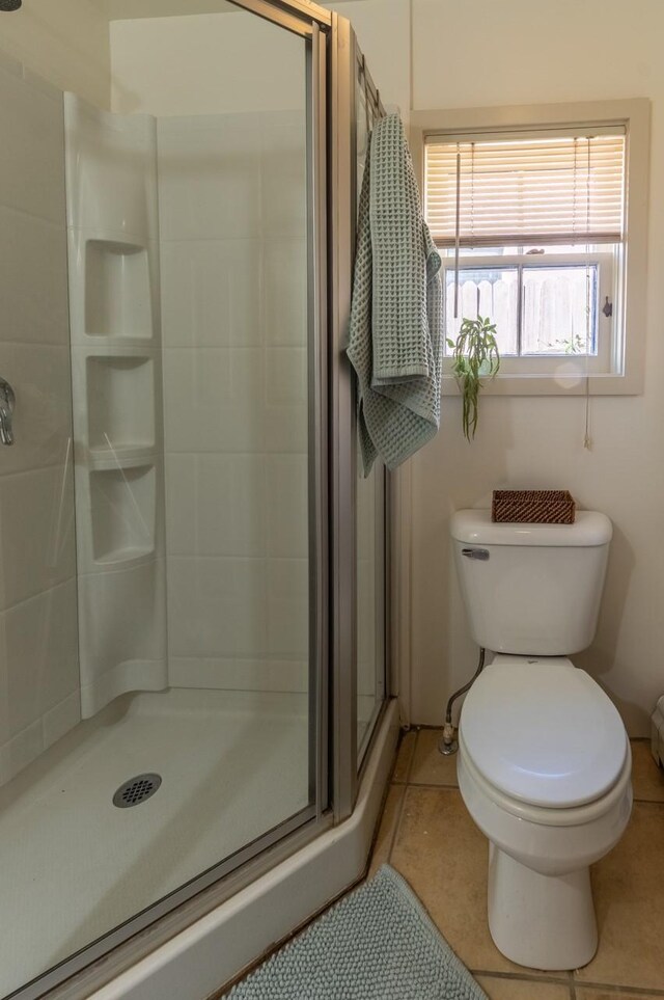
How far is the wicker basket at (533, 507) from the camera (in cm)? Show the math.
Endpoints: (491, 507), (575, 507)
Physical span ≈ 22.2 cm
Span in pixels = 575 - 491 = 84 px
Focal length ≈ 660 px
Distance from the camera = focal length × physical span / span in pixels = 660 × 22.2 / 84 = 174.4 cm
